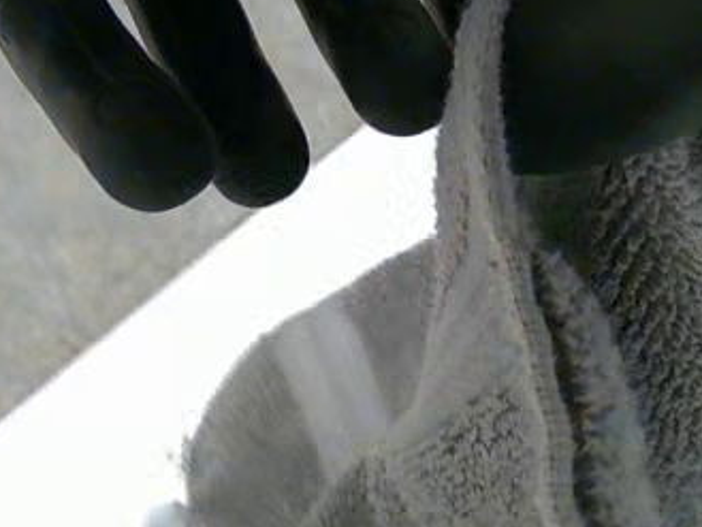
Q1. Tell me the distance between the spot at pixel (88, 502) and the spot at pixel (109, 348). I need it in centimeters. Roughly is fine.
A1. around 16 centimeters

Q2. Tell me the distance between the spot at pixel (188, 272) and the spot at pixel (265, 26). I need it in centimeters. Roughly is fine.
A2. around 20 centimeters

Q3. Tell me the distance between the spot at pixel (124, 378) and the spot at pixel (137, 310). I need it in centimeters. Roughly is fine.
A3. around 8 centimeters

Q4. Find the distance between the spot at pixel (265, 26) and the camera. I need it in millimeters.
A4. around 656 millimeters

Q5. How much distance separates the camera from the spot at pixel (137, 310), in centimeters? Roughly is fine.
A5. around 66 centimeters

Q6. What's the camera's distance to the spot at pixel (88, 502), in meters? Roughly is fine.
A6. around 0.50 meters

